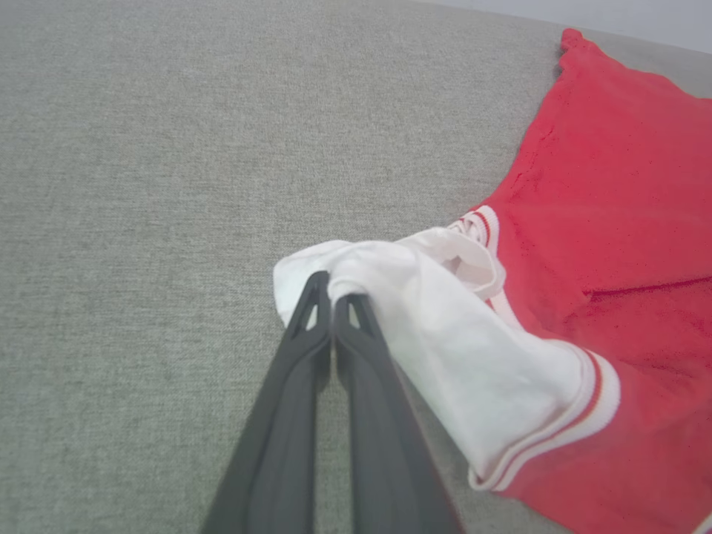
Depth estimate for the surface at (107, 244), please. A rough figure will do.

16 centimeters

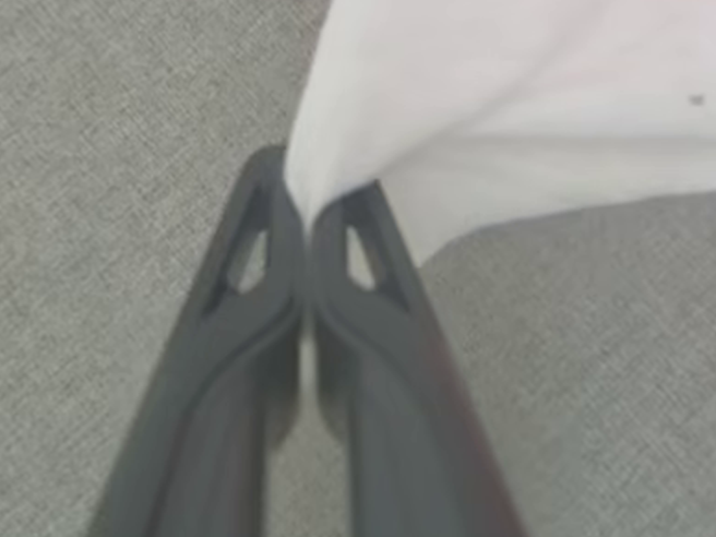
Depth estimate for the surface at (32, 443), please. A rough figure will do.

24 centimeters

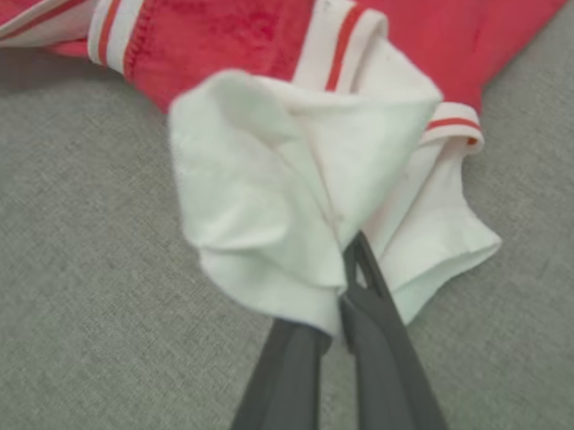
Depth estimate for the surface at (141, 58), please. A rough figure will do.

17 centimeters

